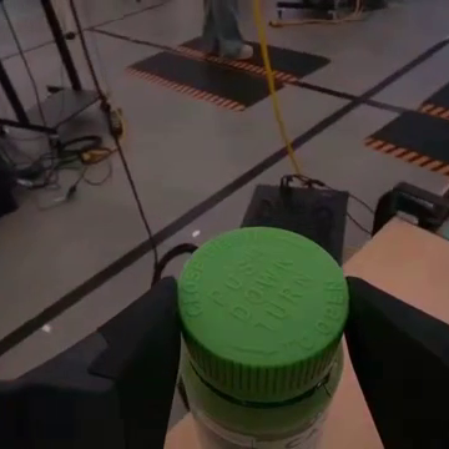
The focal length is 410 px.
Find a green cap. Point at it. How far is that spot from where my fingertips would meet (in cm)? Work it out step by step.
Where the fingertips would meet: pixel (264, 299), depth ≈ 11.0 cm
Green cap: pixel (263, 288), depth ≈ 9.7 cm
Ahead = object depth - fingertip depth = 9.7 - 11.0 = -1.3 cm
Right of the fingertips ≈ -0.1 cm
Down from the fingertips ≈ -0.5 cm
Distance = sqrt(ahead^2 + right^2 + down^2) = sqrt((-1.3)^2 + (-0.1)^2 + (-0.5)^2) = 1.4 cm
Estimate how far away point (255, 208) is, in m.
1.004
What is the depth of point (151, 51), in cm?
362.4
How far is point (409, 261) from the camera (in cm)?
29.2
